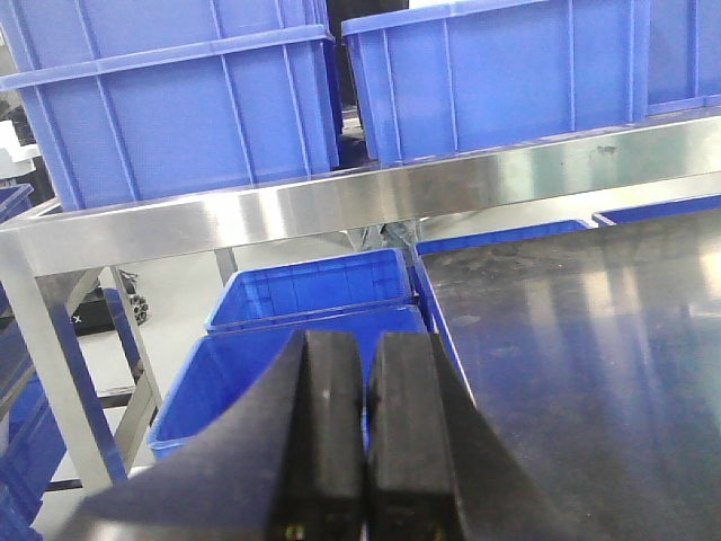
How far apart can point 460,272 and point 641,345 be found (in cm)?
19.8

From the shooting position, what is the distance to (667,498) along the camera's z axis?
0.272 meters

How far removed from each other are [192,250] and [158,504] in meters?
0.576

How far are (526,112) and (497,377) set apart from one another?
0.360 metres

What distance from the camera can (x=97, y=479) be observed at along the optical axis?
696 millimetres

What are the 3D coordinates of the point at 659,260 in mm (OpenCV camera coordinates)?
(291, 15, 523)

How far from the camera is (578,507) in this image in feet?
0.905

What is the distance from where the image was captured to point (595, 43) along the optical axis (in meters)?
0.613

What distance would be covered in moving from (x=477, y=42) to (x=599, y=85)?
14.8cm

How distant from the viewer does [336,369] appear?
10.7 centimetres

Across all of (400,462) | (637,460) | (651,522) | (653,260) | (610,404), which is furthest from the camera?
(653,260)

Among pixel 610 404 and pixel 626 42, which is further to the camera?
pixel 626 42

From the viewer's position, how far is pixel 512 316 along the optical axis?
46.5cm

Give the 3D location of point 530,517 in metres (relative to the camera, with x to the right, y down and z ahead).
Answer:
(0.022, 0.033, 0.067)

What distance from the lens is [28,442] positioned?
1125mm

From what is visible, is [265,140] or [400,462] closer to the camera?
[400,462]

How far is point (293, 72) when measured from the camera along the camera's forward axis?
23.72 inches

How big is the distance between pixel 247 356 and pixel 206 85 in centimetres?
61.6

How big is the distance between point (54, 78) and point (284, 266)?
32.41 inches

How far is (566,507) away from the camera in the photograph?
285 millimetres

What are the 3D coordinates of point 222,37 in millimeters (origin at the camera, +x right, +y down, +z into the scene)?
(-131, -219, 590)

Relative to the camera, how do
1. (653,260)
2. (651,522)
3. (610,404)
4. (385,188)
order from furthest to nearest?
(385,188) → (653,260) → (610,404) → (651,522)

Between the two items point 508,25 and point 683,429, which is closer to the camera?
point 683,429
